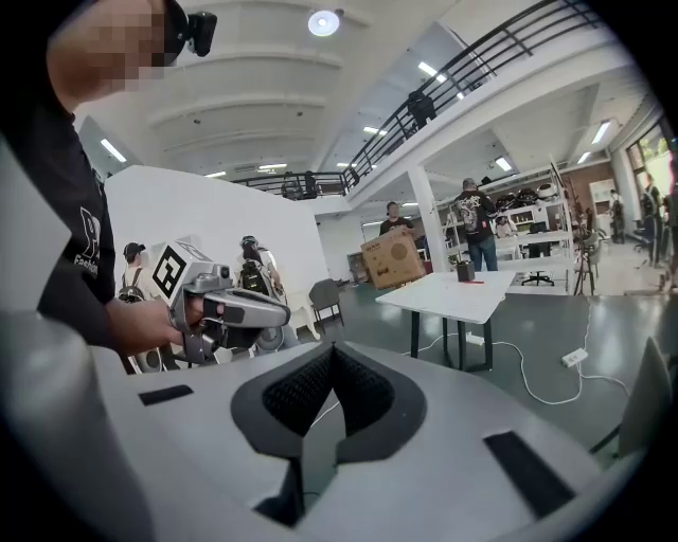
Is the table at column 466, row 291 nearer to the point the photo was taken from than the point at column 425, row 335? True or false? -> true
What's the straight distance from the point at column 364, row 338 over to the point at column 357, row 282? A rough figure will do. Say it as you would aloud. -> three hundred sixty-nine centimetres
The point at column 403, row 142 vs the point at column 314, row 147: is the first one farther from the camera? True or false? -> false
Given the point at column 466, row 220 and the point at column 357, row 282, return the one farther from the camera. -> the point at column 357, row 282
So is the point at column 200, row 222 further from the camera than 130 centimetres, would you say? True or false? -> true
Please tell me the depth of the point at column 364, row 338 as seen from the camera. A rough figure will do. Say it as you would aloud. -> one hundred ninety-nine centimetres
